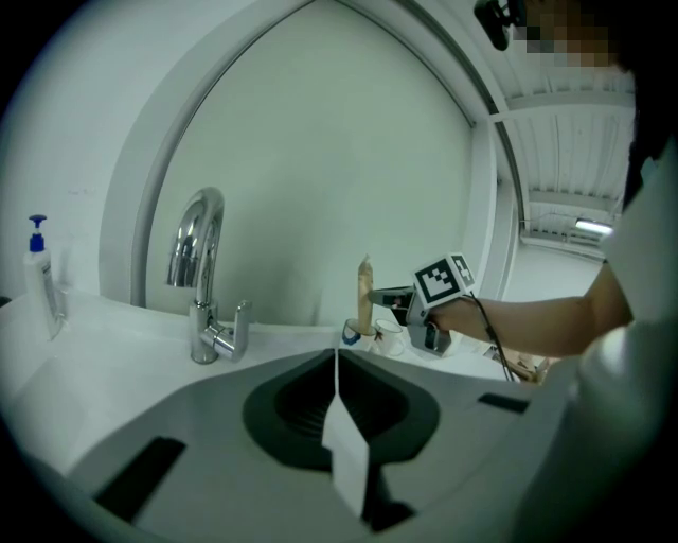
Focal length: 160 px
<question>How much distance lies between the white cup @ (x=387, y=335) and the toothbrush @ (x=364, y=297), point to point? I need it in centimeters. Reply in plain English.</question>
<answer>The direct distance between the white cup @ (x=387, y=335) and the toothbrush @ (x=364, y=297) works out to 13.8 centimeters.</answer>
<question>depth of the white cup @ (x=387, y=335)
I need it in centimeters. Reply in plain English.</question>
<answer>The estimated depth of the white cup @ (x=387, y=335) from the camera is 38.5 centimeters.</answer>
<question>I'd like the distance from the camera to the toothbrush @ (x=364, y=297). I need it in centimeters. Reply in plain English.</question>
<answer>The camera sees the toothbrush @ (x=364, y=297) at a depth of 33.6 centimeters.</answer>
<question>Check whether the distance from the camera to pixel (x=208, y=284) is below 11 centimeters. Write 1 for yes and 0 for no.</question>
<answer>0</answer>
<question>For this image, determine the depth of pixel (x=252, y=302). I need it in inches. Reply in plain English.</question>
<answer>The depth of pixel (x=252, y=302) is 16.5 inches.</answer>
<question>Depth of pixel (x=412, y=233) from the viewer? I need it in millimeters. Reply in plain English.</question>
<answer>The camera is separated from pixel (x=412, y=233) by 688 millimeters.</answer>
